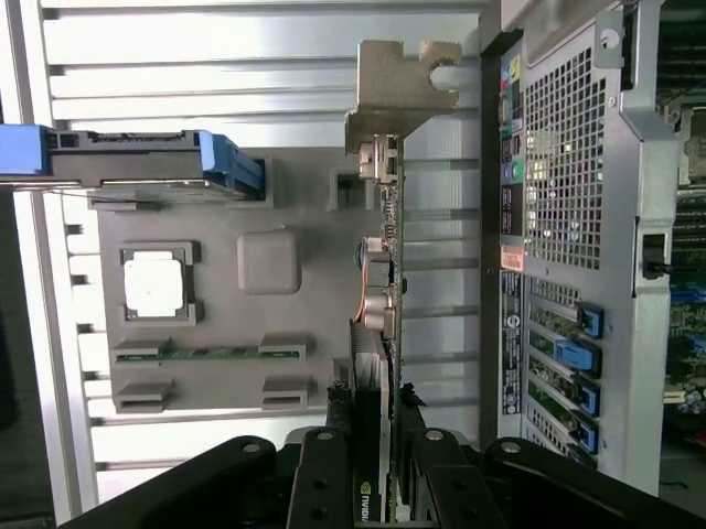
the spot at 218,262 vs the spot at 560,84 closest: spot at 560,84
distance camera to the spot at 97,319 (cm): 34.8
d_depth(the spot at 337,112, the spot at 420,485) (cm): 24.6
